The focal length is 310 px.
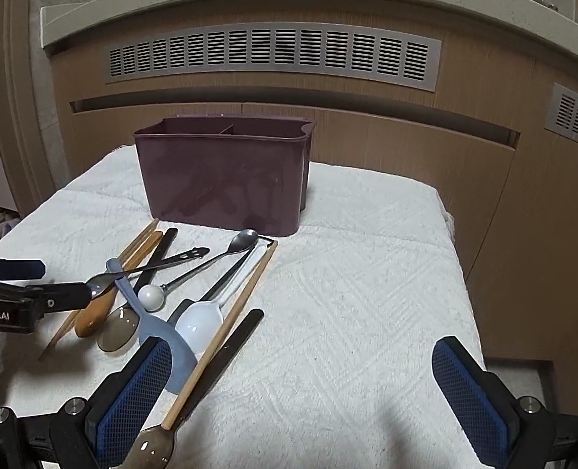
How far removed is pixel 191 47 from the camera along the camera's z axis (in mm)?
431

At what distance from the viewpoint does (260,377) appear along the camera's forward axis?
194mm

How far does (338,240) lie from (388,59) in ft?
0.91

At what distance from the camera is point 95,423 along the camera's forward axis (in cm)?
5.7

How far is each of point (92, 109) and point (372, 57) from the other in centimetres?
58.4

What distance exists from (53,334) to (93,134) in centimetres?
54.2

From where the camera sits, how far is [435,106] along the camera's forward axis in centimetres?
39.3

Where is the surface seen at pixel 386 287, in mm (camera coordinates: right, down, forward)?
(88, 48, 268)

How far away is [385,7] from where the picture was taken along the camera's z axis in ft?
1.09

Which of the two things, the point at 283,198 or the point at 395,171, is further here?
the point at 395,171

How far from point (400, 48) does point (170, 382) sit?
0.47 m

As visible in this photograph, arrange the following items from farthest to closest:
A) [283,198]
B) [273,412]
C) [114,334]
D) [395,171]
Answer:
[395,171] → [283,198] → [114,334] → [273,412]

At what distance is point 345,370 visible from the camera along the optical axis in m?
0.20

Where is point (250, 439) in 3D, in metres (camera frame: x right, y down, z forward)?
(-0.024, 0.122, 0.156)

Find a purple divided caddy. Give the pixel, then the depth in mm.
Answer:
(223, 178), 300 mm

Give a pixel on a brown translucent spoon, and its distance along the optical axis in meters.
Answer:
[148, 451], 0.135 meters

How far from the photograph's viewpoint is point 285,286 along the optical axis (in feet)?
0.88

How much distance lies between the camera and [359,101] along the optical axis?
16.90 inches

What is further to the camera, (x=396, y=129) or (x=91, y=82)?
(x=91, y=82)
